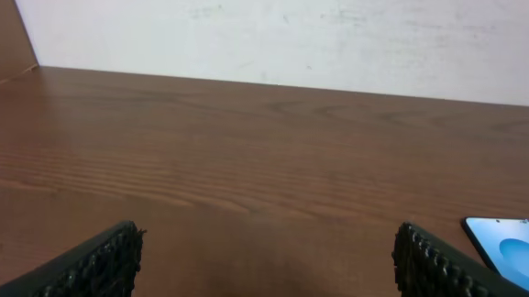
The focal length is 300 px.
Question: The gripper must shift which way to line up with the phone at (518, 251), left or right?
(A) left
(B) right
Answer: (B)

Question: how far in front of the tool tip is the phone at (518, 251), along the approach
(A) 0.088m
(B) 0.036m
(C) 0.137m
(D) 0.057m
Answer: (C)

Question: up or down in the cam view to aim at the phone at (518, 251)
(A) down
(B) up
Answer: (A)

